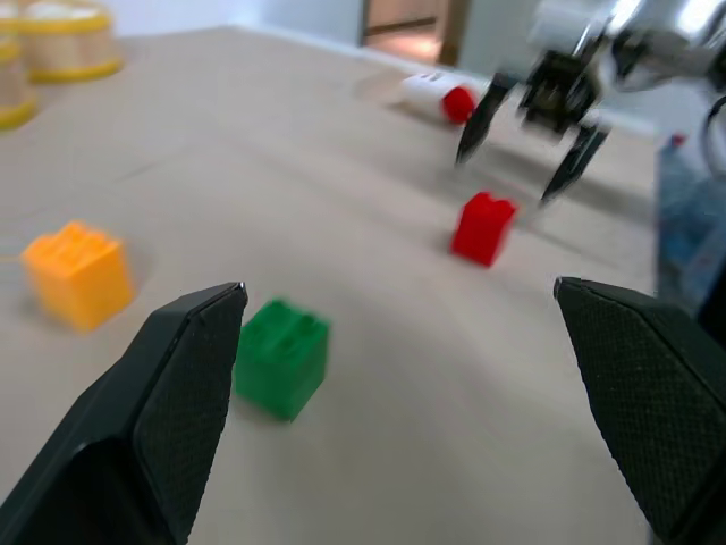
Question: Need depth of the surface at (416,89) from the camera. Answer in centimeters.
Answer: Somewhere near 51.6 cm.

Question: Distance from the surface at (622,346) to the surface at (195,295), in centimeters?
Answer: My estimate is 8.0 cm.

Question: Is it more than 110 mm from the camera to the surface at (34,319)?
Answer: Yes.

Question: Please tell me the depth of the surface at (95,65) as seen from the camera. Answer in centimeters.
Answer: Somewhere near 53.7 cm.

